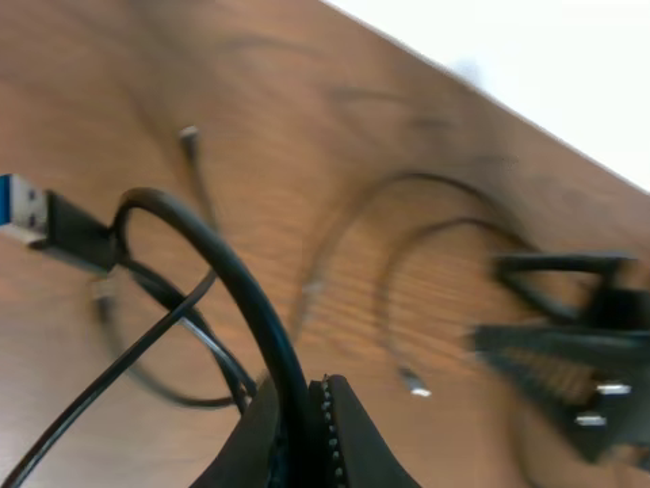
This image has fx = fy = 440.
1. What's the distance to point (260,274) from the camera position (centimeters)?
It's roughly 38.1 centimeters from the lens.
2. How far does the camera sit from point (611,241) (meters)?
Estimated at 0.698 meters.
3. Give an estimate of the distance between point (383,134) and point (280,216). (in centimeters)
About 15.8 centimeters.
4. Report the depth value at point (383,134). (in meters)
It's 0.476 meters away.
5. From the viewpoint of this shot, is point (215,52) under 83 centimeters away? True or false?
True.
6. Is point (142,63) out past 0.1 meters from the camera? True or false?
True.
